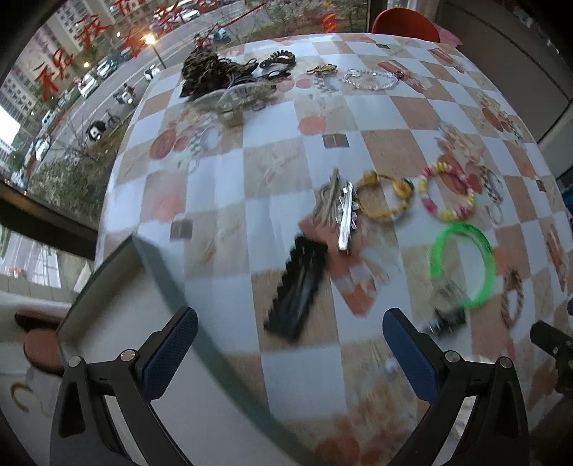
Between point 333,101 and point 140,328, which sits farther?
point 333,101

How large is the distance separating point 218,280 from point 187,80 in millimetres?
285

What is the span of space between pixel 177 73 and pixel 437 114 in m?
0.466

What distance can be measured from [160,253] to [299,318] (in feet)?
0.475

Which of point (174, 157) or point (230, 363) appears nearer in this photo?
point (230, 363)

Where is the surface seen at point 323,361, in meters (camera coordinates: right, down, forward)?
(0.027, 0.092, 0.156)

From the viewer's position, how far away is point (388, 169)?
192mm

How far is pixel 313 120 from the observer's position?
8.60 inches

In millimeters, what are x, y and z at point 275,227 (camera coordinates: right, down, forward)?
(-11, -15, 190)

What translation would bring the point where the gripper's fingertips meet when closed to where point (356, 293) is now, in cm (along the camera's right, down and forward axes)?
(5.4, 0.3, 3.7)

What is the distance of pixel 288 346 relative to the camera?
16.2 centimetres

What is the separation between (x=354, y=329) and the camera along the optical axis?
16.0 cm

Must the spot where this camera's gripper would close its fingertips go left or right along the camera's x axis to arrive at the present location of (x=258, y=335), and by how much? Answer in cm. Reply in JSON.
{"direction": "left", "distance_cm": 2.4}

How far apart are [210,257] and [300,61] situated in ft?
1.065

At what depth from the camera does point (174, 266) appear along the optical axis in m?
0.189

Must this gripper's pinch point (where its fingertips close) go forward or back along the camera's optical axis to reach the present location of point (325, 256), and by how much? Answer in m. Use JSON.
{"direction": "forward", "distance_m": 0.048}

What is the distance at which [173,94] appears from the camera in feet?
0.897

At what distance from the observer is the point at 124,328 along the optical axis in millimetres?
172

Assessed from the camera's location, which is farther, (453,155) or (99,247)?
(99,247)

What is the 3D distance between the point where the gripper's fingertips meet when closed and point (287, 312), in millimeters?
40

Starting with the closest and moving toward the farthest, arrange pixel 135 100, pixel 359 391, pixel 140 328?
pixel 359 391
pixel 140 328
pixel 135 100

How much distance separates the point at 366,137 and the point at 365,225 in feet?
0.333

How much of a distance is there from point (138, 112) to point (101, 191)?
172.8cm

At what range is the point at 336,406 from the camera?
14.3 centimetres

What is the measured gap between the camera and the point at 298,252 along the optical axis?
0.573 feet

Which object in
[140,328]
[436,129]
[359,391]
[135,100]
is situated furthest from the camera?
[135,100]

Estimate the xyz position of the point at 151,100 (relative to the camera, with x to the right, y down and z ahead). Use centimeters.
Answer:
(-25.1, -26.4, 28.1)
